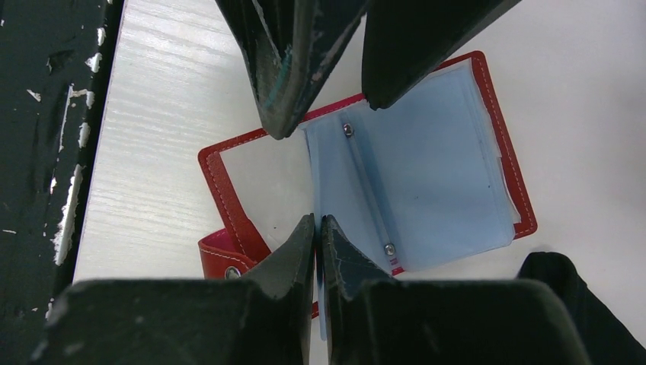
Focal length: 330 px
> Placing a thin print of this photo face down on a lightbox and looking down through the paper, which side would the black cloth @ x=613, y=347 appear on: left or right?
left
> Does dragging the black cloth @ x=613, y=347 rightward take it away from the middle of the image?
yes
